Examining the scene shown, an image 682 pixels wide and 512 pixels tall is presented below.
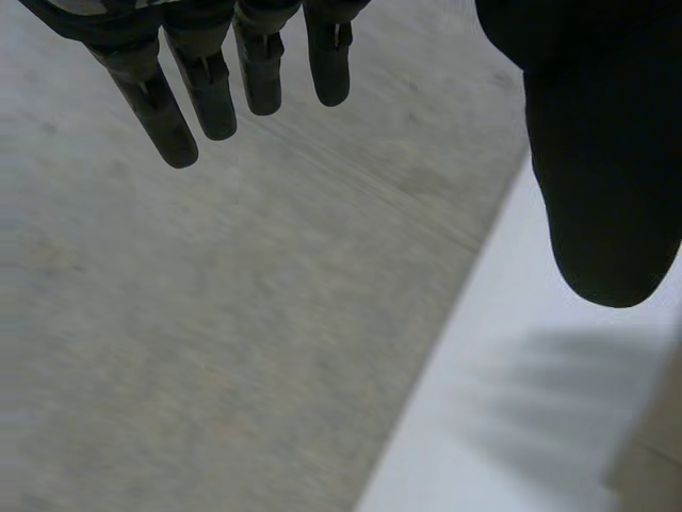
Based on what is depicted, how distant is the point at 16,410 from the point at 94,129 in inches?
11.74

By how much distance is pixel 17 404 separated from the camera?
0.406m

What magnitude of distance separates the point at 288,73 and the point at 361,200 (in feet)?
0.581

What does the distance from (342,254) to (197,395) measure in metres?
0.213

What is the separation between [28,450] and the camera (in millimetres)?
402

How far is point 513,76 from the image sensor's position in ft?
1.768

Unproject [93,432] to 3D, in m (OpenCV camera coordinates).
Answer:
(-0.247, 0.172, 0.412)

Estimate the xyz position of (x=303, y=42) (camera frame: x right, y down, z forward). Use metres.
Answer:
(-0.047, -0.264, 0.506)

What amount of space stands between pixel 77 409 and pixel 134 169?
0.254 m

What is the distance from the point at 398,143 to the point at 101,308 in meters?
0.376

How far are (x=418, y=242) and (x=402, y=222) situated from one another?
0.098ft

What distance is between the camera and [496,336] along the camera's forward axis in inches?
14.37

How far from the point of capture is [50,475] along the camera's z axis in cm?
40.1

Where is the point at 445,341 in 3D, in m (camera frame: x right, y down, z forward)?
(0.112, 0.089, 0.450)

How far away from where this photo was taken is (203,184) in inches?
18.24

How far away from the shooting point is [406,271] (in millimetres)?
480

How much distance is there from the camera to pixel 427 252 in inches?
19.17

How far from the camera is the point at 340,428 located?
1.455 ft
